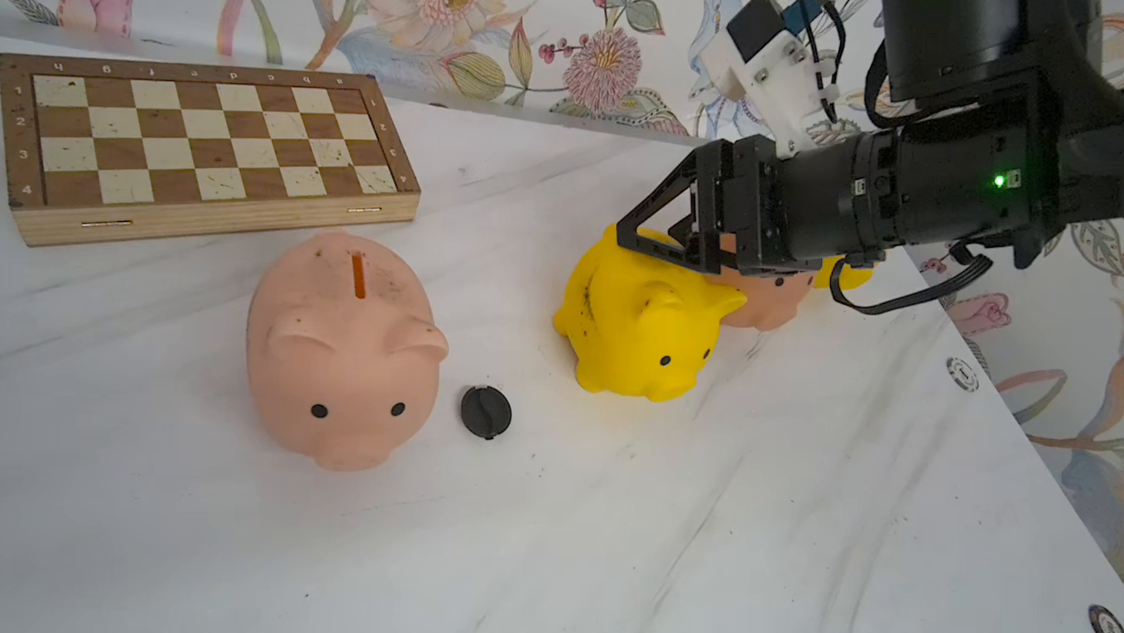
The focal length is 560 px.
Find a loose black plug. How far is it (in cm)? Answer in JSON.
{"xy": [486, 413], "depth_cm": 37.4}
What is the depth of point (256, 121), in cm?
38.9
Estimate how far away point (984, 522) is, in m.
0.516
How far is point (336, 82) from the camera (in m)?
0.438
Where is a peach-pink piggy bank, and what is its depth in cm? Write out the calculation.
Position in the image: (341, 350)
Edge pixels: (293, 451), (393, 252)
Span in the image = √((393 − 293)² + (451 − 252)²) = 223 px
Physical span ≈ 10.6 cm
Depth = focal length × physical span / span in the image = 560 × 10.6 / 223 = 26.6 cm
